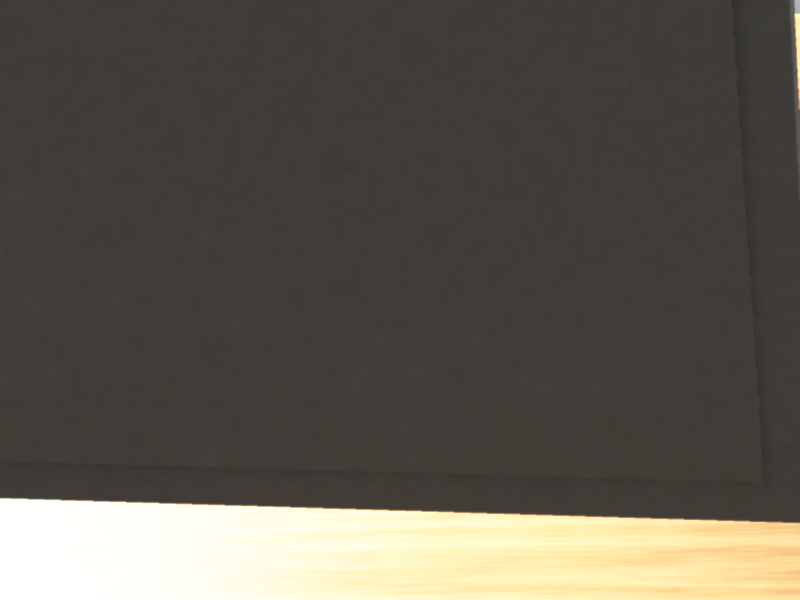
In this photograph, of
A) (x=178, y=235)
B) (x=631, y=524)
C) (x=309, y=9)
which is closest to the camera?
(x=309, y=9)

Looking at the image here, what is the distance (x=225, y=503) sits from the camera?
1.753 feet

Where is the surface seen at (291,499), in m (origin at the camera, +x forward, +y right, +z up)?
(0.530, -0.021, -0.038)

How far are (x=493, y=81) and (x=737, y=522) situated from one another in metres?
0.287

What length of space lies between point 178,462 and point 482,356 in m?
0.069

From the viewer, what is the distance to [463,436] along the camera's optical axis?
51.0 cm

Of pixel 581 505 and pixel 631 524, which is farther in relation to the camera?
pixel 631 524

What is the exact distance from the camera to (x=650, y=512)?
51.6 centimetres

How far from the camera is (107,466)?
533 millimetres

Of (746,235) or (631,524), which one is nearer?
(746,235)

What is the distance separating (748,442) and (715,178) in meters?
0.061

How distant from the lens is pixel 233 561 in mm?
730

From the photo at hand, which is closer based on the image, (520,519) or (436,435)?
(436,435)

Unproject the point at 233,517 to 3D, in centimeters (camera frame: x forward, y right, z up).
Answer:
(74.2, -4.5, -5.8)

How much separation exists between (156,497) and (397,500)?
0.048 metres

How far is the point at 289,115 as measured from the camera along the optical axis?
467mm

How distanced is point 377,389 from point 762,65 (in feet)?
0.340

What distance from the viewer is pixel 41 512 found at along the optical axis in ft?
2.472

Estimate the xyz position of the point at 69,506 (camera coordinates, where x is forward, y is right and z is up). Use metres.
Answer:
(0.754, -0.090, -0.056)

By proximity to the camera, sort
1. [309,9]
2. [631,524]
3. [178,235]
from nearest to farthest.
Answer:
[309,9], [178,235], [631,524]

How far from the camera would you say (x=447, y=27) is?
44.9cm

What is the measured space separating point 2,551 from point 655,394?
0.297 m

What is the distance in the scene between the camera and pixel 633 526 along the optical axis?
28.34 inches
